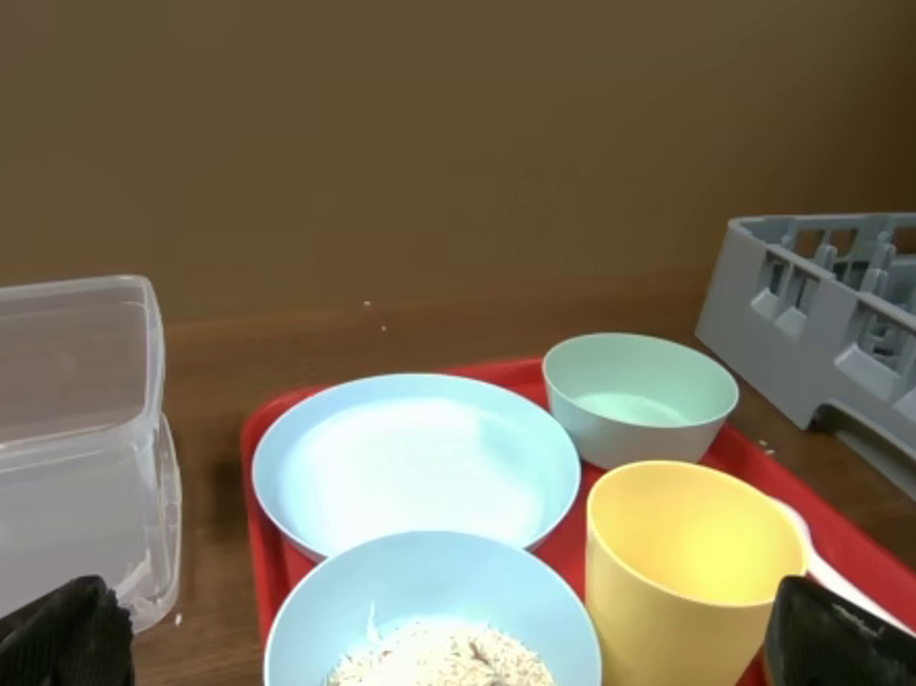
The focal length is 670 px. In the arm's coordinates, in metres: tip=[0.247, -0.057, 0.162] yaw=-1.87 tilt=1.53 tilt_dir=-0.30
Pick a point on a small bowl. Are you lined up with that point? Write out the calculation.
Small bowl: pixel (429, 641)
Where the gripper would land if lowered straight down: below the image
Gap right in the image: about -0.003 m
Gap up in the image: about 0.129 m
Image right, in the arm's axes = (cos(yaw), sin(yaw)) = (cos(-1.87), sin(-1.87)) = (-0.295, -0.956)
Image up, in the arm's axes = (-sin(yaw), cos(yaw)) = (0.956, -0.295)
Move = gap right * image right + gap up * image up = -0.003 * (-0.295, -0.956) + 0.129 * (0.956, -0.295) = (0.124, -0.035) m
New position = tip + move = (0.247, -0.057) + (0.124, -0.035) = (0.371, -0.092) m
Length of the move = sqrt(0.124^2 + (-0.035)^2) = 0.129 m
Lined up (within 0.02 m)? 0.129 >= 0.02, so no
